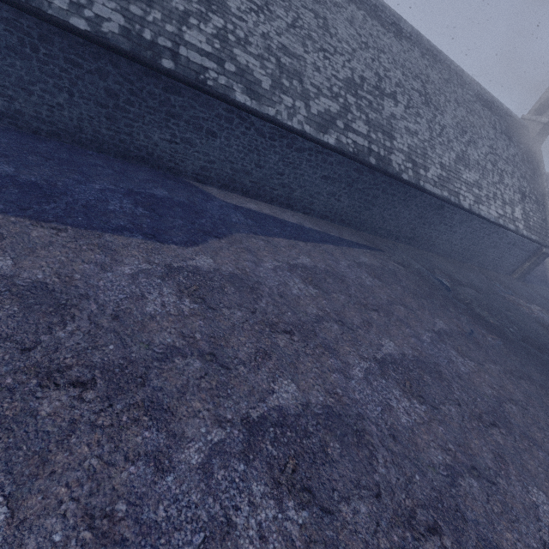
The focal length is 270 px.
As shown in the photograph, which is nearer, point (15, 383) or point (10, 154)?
point (15, 383)

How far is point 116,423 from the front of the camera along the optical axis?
3.03 m

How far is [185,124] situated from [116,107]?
191 centimetres

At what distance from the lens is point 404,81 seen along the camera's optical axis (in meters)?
13.4

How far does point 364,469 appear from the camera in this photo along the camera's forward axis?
3756mm

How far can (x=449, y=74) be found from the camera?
15.9 meters

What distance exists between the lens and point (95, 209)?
604cm

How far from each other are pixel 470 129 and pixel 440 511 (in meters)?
19.0

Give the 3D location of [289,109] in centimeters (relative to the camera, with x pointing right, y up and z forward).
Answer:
(52, 570, 948)

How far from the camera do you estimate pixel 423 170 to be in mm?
12914

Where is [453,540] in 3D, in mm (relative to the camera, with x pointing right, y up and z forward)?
(2268, -3377, 3480)

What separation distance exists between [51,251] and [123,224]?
166 cm

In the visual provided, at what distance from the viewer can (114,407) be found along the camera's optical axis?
3146 millimetres

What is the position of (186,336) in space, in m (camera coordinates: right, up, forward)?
(-1.39, -0.98, 4.32)

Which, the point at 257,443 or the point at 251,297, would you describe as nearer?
the point at 257,443

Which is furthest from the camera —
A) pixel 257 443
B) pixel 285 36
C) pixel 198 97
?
pixel 285 36

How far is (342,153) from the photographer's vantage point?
34.6 ft

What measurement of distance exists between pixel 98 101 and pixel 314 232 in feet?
25.6

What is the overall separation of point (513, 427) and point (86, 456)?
7772 mm

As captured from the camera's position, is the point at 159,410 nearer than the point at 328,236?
Yes

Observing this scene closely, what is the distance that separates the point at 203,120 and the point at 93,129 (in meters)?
3.19

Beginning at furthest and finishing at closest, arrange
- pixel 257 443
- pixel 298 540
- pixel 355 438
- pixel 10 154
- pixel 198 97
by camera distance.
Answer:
pixel 198 97
pixel 10 154
pixel 355 438
pixel 257 443
pixel 298 540

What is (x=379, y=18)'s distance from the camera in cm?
1337
